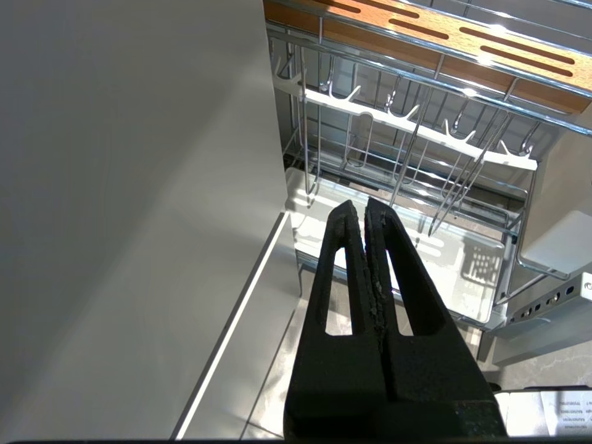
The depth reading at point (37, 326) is 16.3 centimetres.
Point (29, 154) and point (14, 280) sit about 4.5 centimetres from each other.
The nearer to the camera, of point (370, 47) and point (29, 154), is point (29, 154).
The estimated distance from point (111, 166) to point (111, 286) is 6.3 centimetres.
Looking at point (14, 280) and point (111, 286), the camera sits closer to point (14, 280).
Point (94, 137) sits 15.6 centimetres from the camera.
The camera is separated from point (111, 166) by 17.1 centimetres.
